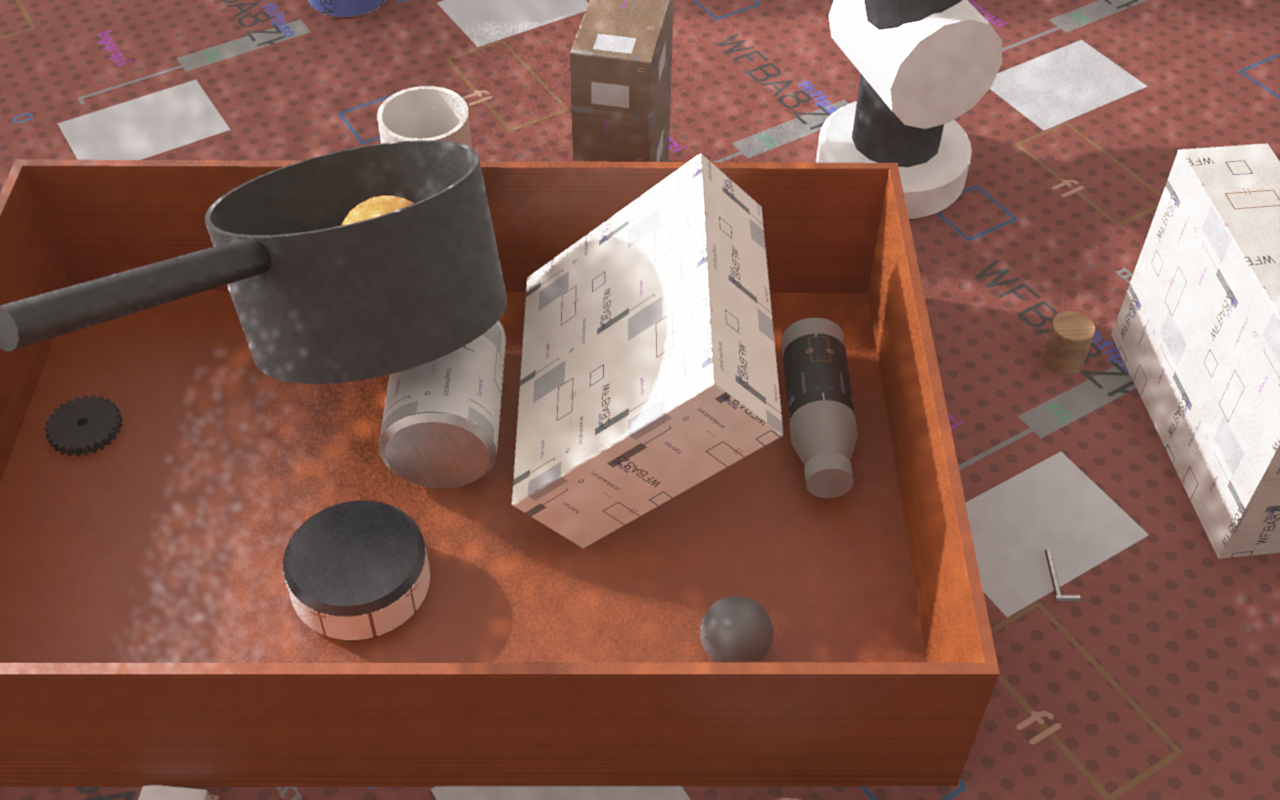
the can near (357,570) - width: 8 cm
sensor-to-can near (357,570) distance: 84 cm
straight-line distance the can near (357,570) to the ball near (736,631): 23 cm
